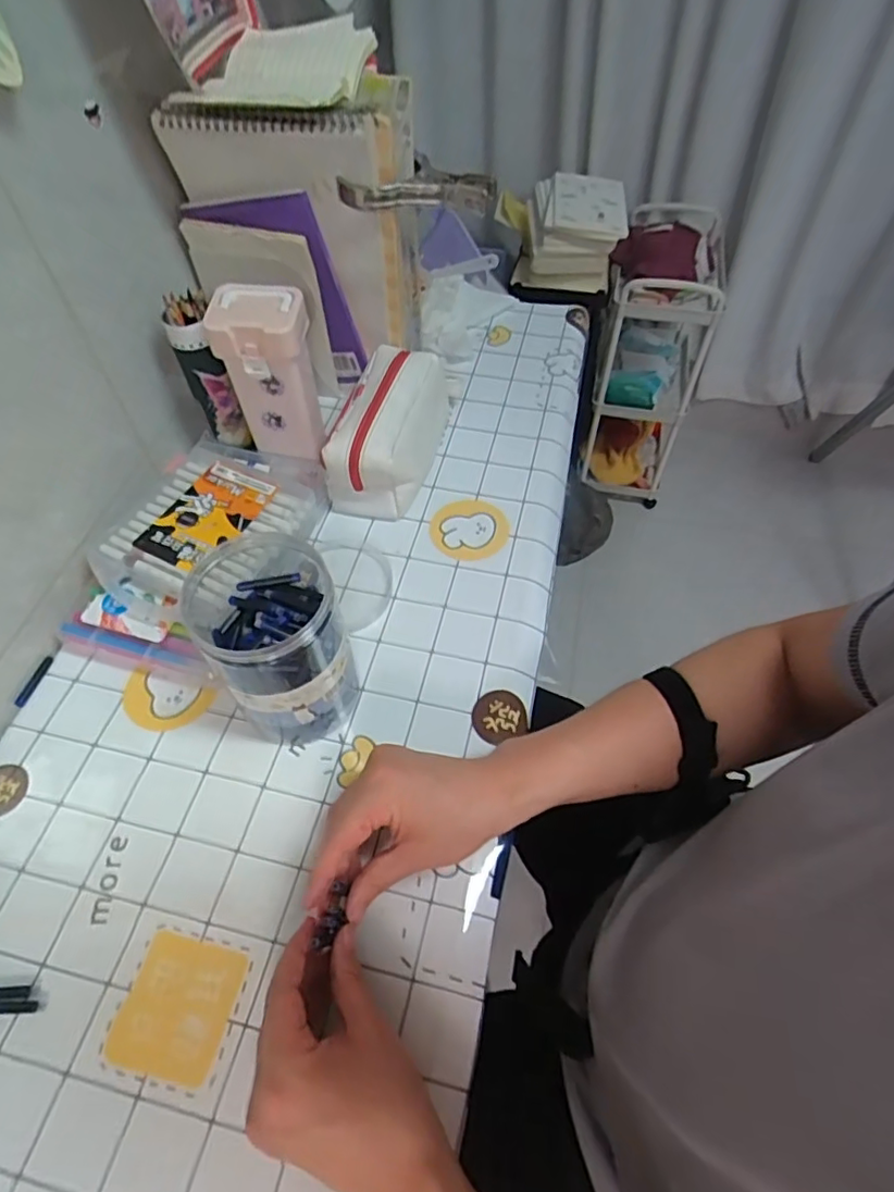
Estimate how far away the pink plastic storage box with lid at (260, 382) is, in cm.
60.8
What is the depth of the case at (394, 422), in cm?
65.7
